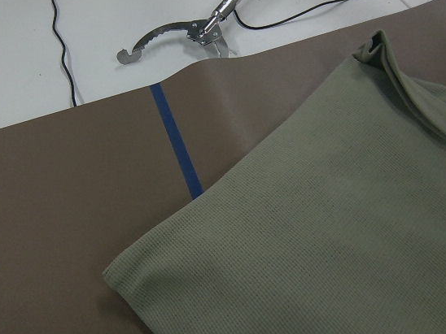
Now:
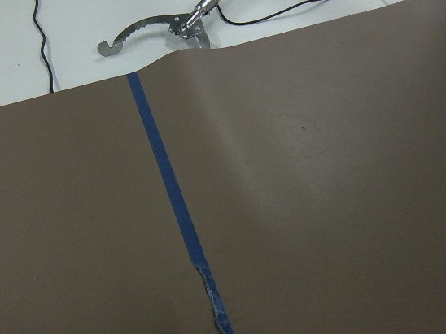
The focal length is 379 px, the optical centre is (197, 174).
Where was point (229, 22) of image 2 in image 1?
[247, 26]
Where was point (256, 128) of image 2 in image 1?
[280, 138]
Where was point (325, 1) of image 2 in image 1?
[344, 2]
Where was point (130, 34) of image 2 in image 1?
[149, 42]
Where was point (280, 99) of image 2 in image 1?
[303, 108]
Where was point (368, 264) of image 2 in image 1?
[396, 275]
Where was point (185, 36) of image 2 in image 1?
[203, 43]
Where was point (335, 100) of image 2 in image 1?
[359, 108]
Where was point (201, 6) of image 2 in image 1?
[218, 12]
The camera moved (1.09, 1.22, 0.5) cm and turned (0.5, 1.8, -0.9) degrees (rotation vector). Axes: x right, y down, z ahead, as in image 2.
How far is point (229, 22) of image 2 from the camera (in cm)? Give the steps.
In image 1: (247, 26)
Lens distortion: small
Corrected for the turn = (247, 26) rotated by (-0.5, -1.8, 0.9) degrees = (237, 31)
Disparity in y = 31 - 22 = 9 px, too small to triangulate
Depth by eye ≈ 55.8 cm
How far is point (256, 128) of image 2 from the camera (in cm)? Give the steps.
In image 1: (280, 138)
Lens distortion: small
Corrected for the turn = (280, 138) rotated by (-0.5, -1.8, 0.9) degrees = (268, 143)
Disparity in y = 143 - 128 = 15 px
Pixels from centre = 143 - 174 = -31 px
Depth = (focal length * move down - pixels from centre * move ahead) / disparity = (379 * 1.22 - (-31) * 0.5) / 15 = (462.38 - (-15.5)) / 15 = 477.88 / 15 = 31.9 cm
